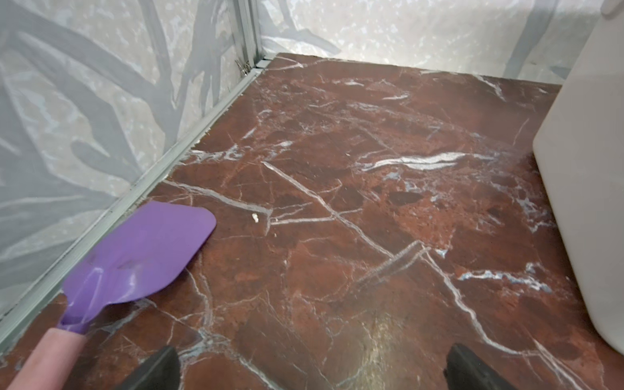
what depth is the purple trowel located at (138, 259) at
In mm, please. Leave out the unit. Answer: 166
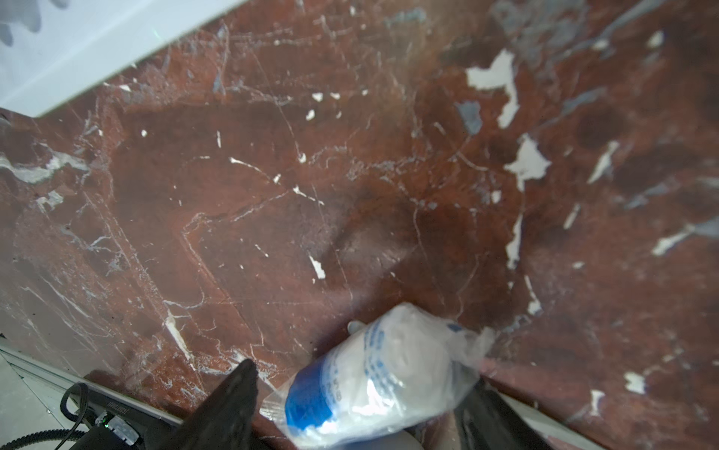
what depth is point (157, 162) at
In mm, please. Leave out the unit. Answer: 119
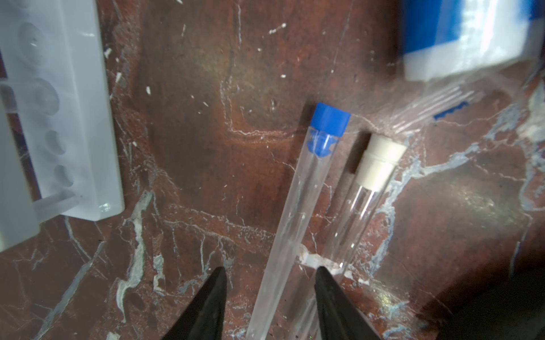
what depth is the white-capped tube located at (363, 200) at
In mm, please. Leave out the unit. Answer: 103
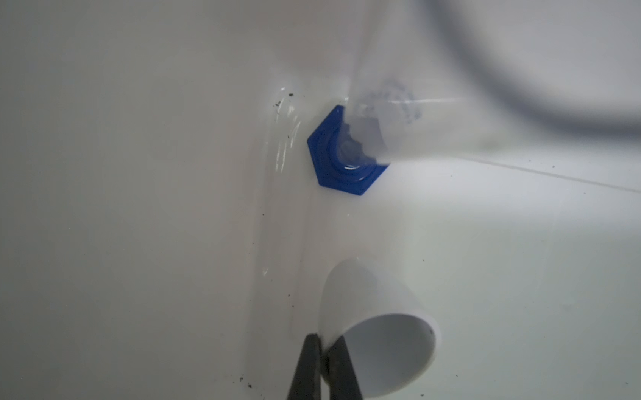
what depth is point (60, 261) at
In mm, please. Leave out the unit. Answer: 150
